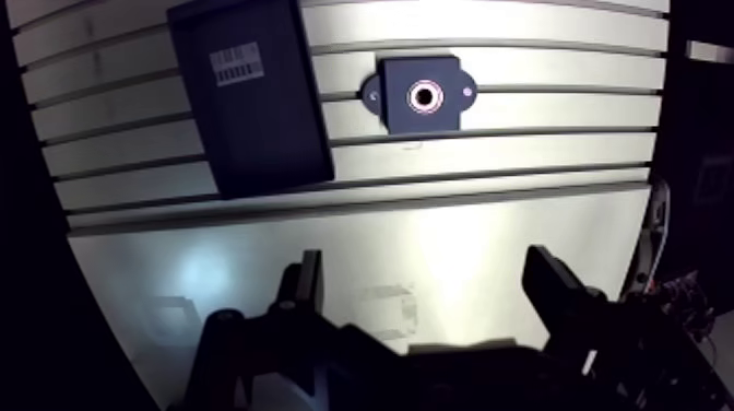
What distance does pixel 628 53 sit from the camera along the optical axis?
0.393m

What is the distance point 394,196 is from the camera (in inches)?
18.70

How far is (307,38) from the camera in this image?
38.6 cm

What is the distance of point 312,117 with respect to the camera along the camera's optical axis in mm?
421

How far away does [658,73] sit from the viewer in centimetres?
39.9

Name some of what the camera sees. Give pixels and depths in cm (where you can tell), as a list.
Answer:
- slotted table [492, 142]: 44.5 cm
- white label [237, 62]: 38.9 cm
- dark flat rectangular tray [252, 104]: 41.1 cm
- bright ring [424, 95]

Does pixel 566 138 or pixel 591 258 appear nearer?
pixel 566 138

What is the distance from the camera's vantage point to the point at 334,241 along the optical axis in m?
0.488

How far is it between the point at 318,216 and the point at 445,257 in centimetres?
16.4

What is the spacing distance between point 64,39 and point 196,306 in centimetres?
38.1

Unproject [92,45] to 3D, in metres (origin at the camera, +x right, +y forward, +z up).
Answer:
(-0.287, 0.374, 0.182)

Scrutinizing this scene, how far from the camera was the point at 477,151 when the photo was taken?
0.450m

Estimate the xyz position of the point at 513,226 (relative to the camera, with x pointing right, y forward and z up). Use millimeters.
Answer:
(199, 487, -21)

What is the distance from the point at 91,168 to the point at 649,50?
70.2cm

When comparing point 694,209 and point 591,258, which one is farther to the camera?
point 694,209

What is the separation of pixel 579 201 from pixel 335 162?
30.6cm

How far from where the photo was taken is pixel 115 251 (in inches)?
19.11

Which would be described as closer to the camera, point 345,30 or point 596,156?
point 345,30
